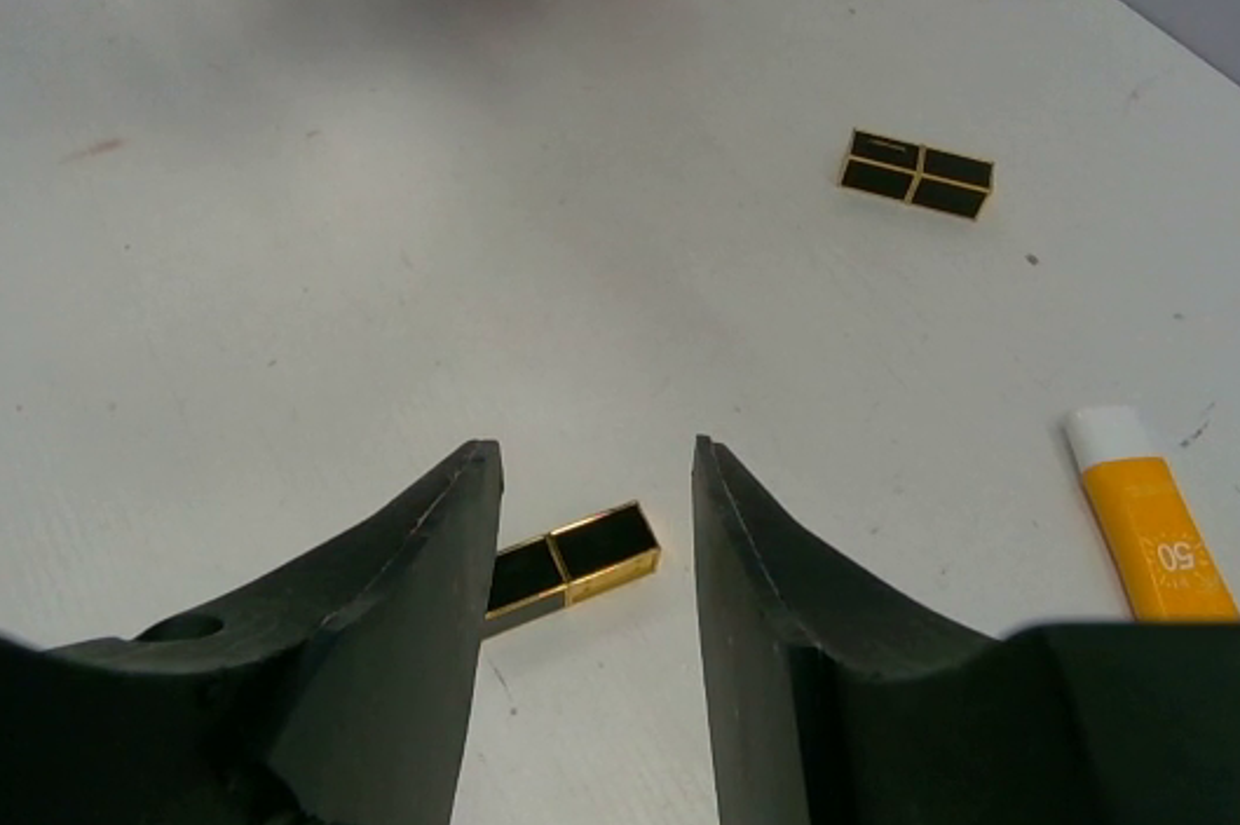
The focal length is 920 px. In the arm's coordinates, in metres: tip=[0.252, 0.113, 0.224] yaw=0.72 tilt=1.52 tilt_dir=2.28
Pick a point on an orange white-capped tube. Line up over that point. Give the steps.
Orange white-capped tube: pixel (1173, 582)
Where the gripper would land: (564, 763)
Offset right in the picture ≈ 0.230 m
Offset up in the picture ≈ 0.063 m
Picture right, in the arm's axes = (cos(yaw), sin(yaw)) = (cos(0.72), sin(0.72)) = (0.752, 0.659)
Picture up, in the arm's axes = (-sin(yaw), cos(yaw)) = (-0.659, 0.752)
Move = offset right × picture right + offset up × picture up = 0.230 × (0.752, 0.659) + 0.063 × (-0.659, 0.752) = (0.131, 0.199) m
Target = tip + move = (0.252, 0.113) + (0.131, 0.199) = (0.383, 0.312) m
Distance to move = √(0.131² + 0.199²) = 0.238 m
Already lined up (within 0.02 m)? 0.238 ≥ 0.02, so no
